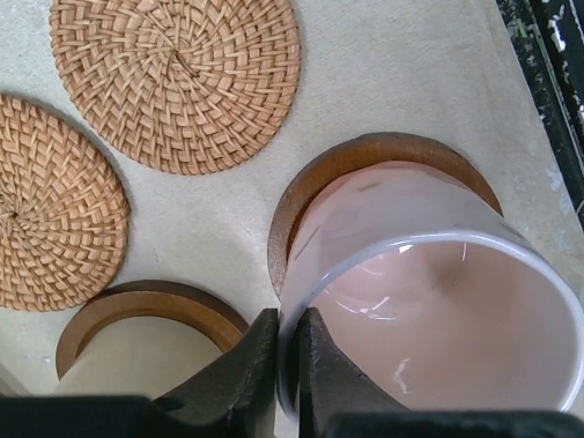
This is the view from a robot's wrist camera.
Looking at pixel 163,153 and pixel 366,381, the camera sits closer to pixel 366,381.
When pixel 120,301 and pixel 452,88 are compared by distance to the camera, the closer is pixel 452,88.
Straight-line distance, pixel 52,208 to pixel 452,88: 18.5 centimetres.
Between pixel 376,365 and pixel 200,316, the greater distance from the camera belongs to pixel 200,316.
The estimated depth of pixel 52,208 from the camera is 21.1 centimetres.
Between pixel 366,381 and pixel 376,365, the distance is 10.9 centimetres.
